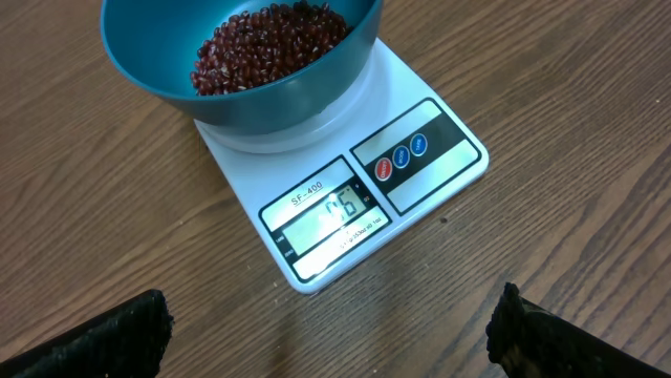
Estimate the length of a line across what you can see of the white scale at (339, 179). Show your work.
True size ≈ 15.2 cm
Edges: (246, 212), (436, 93)
Size in pixels = √((436 - 246)² + (212 - 93)²) = 224 px
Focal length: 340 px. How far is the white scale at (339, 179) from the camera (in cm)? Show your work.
Distance = focal length · true size / size in pixels = 340 · 15.2 / 224 = 23.1 cm
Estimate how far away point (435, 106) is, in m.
0.233
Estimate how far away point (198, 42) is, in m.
0.254
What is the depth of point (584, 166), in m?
0.223
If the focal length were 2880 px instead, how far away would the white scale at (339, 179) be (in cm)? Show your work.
Distance = focal length · true size / size in pixels = 2880 · 15.2 / 224 = 195.4 cm
